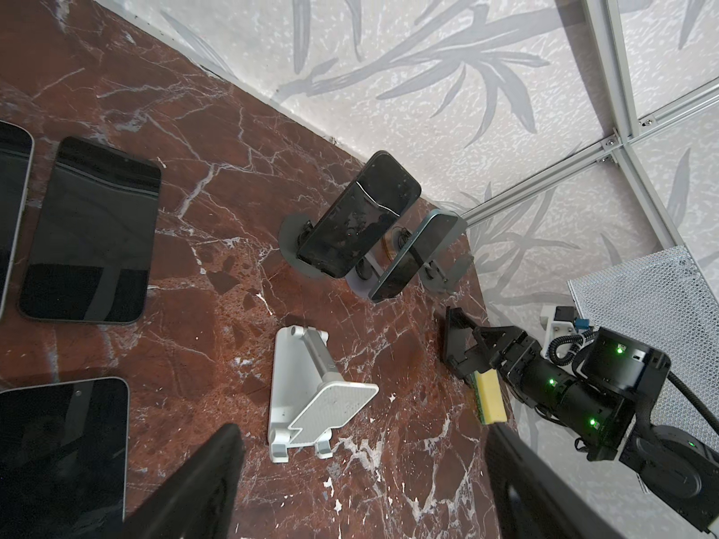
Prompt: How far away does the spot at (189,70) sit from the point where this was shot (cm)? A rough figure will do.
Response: The depth is 37 centimeters.

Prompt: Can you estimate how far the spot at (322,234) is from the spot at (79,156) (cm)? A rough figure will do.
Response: 22 centimeters or so.

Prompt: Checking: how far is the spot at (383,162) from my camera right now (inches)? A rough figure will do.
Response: Around 12 inches.

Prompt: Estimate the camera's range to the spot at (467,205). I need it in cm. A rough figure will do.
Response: Roughly 85 centimeters.

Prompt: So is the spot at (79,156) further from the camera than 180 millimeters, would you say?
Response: Yep.

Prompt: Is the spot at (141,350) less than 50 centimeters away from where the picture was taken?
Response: Yep.

